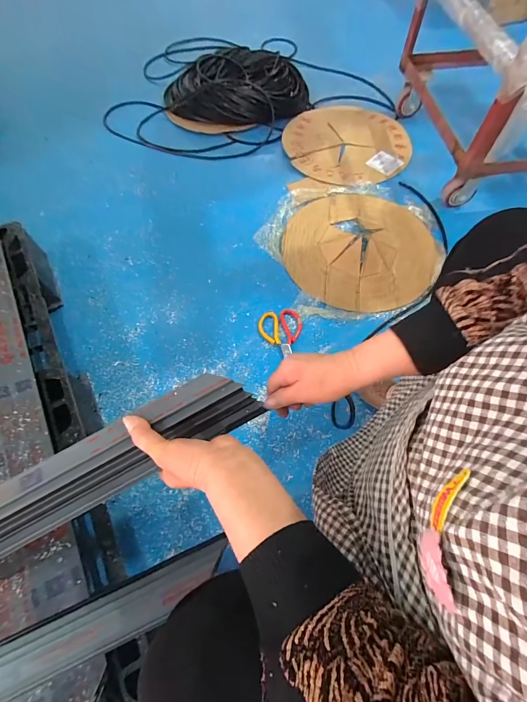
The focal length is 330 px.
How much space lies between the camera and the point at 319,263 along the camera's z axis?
0.968 meters

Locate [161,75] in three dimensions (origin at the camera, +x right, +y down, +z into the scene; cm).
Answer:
(-44.4, -119.0, 147.2)

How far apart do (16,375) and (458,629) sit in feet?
2.433

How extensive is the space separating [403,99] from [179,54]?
1064 millimetres

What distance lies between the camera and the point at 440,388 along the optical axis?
0.252 meters

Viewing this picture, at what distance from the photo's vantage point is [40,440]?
56.4 cm

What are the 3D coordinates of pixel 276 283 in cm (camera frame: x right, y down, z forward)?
(3.8, -19.5, 96.4)

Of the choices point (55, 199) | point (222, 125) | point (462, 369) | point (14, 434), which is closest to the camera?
point (462, 369)

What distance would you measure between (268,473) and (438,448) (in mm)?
146

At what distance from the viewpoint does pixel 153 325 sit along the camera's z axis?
2.955 feet

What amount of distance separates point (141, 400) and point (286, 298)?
1.554 ft

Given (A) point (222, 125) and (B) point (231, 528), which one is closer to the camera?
(B) point (231, 528)

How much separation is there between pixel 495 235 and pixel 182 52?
1.789 metres

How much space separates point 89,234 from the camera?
1.046 metres

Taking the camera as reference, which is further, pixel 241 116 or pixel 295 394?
pixel 241 116

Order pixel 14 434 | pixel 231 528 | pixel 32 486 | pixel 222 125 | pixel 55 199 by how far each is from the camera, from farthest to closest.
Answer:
pixel 222 125 > pixel 55 199 > pixel 14 434 > pixel 32 486 > pixel 231 528

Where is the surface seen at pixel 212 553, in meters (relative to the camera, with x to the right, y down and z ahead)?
(-0.067, 0.269, 0.420)

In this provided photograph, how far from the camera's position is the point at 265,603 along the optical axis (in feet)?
0.781

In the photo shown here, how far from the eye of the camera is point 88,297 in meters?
0.937

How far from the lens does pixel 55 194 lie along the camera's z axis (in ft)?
3.850

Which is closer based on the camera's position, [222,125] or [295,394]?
[295,394]

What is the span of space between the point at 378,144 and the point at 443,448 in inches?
52.66

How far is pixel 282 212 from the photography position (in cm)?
108.7
